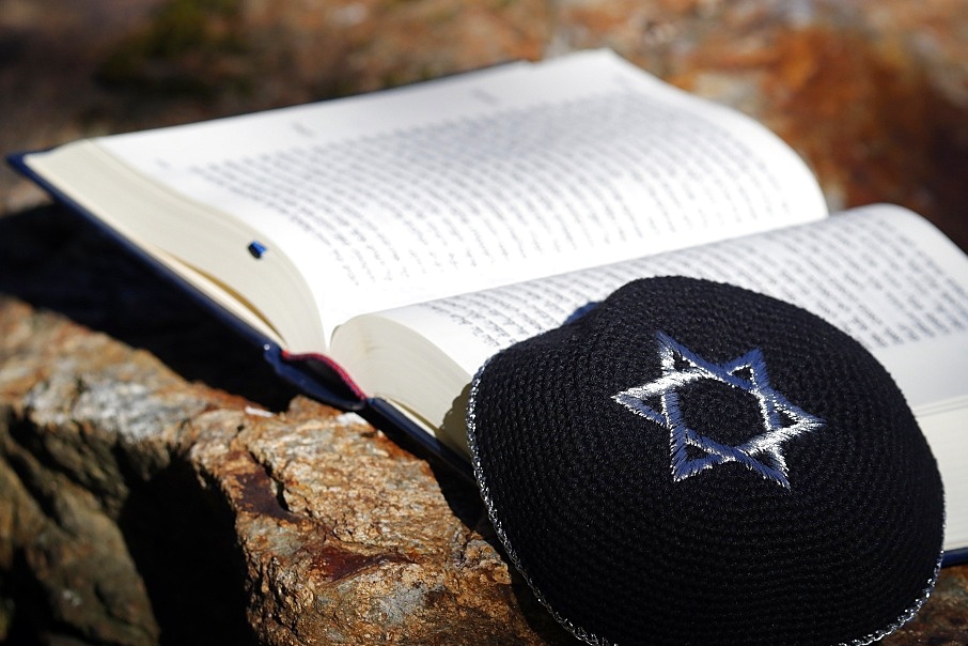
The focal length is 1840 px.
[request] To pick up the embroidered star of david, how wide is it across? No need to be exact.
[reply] Best guess: 5 cm.
